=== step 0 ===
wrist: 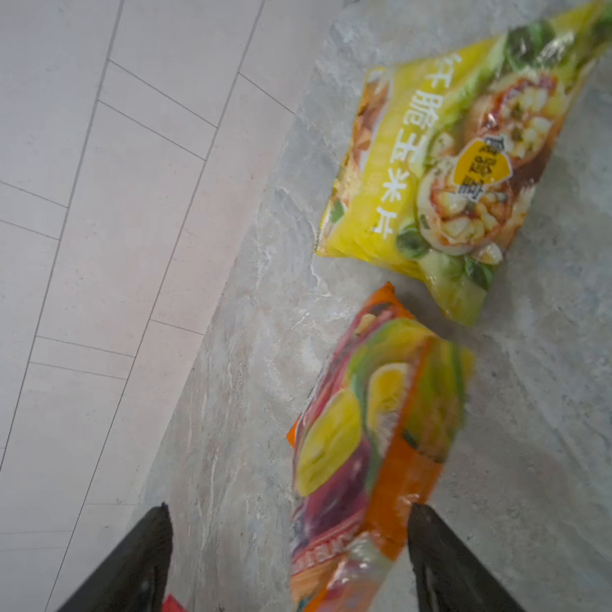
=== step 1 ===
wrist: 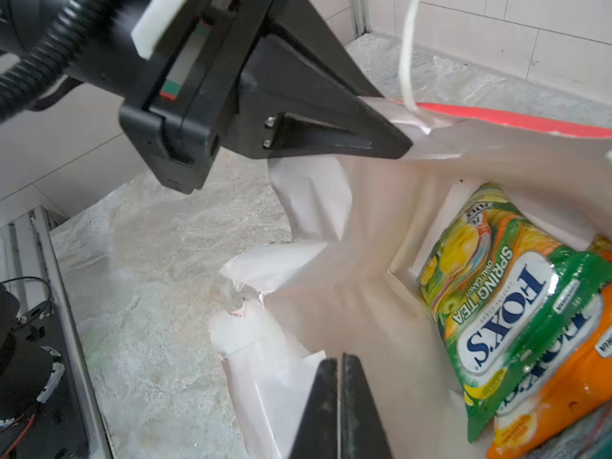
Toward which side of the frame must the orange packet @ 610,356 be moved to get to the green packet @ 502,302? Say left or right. left
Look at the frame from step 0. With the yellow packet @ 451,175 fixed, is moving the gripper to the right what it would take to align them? Yes.
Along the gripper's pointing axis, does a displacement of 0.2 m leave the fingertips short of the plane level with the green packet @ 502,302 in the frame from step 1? No.
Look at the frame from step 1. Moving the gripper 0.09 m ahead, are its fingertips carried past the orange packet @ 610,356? Yes.
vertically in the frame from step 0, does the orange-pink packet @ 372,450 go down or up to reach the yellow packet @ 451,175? up
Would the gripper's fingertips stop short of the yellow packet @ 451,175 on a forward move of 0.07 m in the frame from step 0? Yes.
